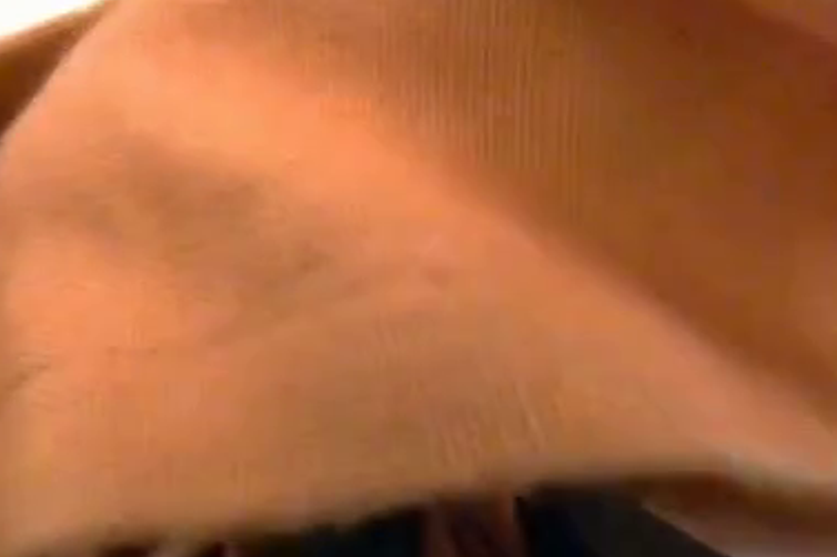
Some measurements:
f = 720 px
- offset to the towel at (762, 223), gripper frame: 4.5cm to the right, then 3.3cm up, then 0.6cm forward
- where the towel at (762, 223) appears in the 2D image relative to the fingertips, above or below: above
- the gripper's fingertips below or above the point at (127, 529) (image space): above
